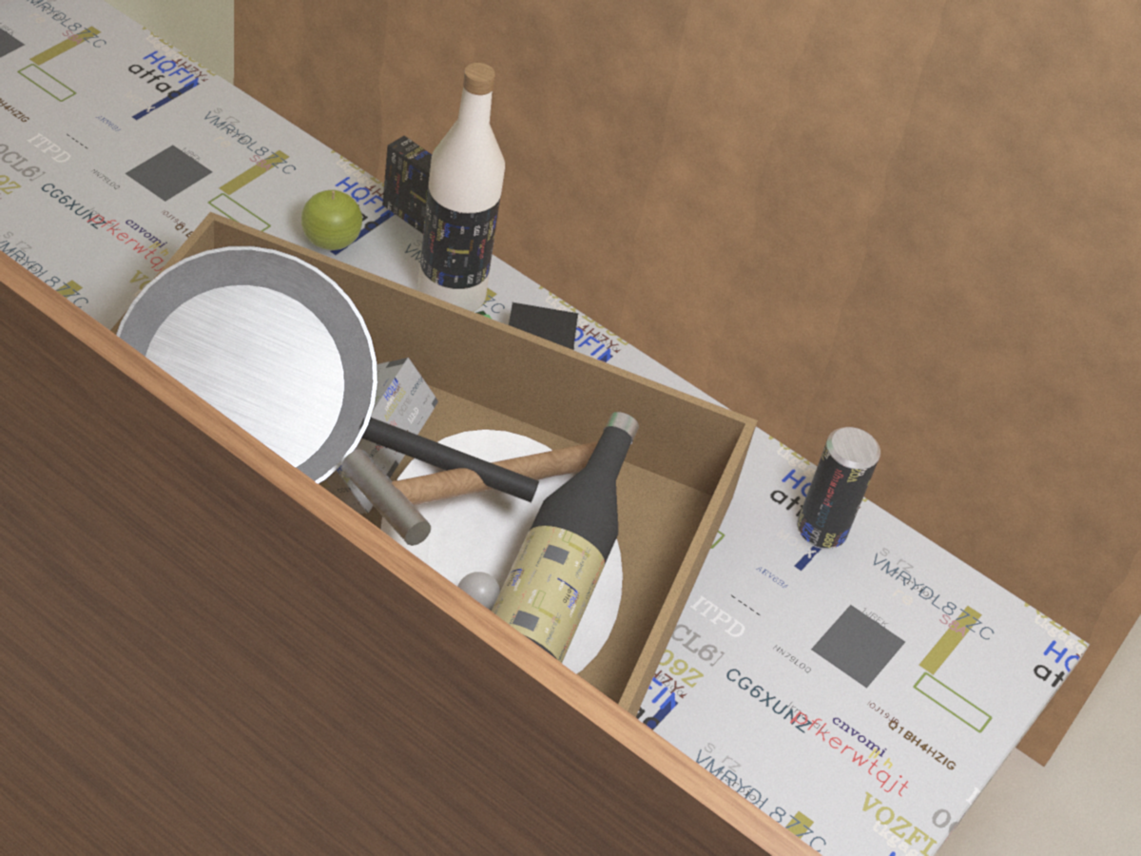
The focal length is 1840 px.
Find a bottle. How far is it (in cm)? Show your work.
Location: (463, 200)
Edge pixels: (429, 180), (500, 190)
Size in pixels = sqrt((500 - 429)^2 + (190 - 180)^2) = 72 px
Physical size ≈ 7.4 cm
Depth = focal length * physical size / size in pixels = 1840 * 7.4 / 72 = 189.1 cm
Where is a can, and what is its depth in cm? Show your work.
Location: (838, 487)
Edge pixels: (813, 478), (863, 498)
Size in pixels = sqrt((863 - 813)^2 + (498 - 478)^2) = 54 px
Physical size ≈ 5.2 cm
Depth = focal length * physical size / size in pixels = 1840 * 5.2 / 54 = 177.2 cm
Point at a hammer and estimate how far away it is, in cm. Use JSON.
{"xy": [446, 484], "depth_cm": 166.9}
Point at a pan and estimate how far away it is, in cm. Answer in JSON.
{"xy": [280, 359], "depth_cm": 173.2}
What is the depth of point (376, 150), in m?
2.64
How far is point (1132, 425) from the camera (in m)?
2.06
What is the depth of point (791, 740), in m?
1.71
